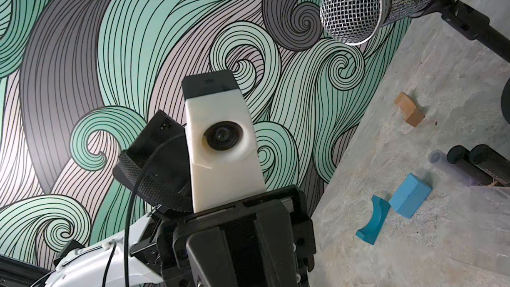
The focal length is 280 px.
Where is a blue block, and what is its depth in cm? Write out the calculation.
Pixel: (414, 191)
Opposite edges: (397, 212), (421, 180)
Span in pixels = √((421 - 397)² + (212 - 180)²) = 40 px
Actual span ≈ 5.4 cm
Distance from the camera = focal length · actual span / span in pixels = 280 · 5.4 / 40 = 37.8 cm
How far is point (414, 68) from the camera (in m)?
0.53
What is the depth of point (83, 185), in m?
0.62
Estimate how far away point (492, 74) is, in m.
0.38
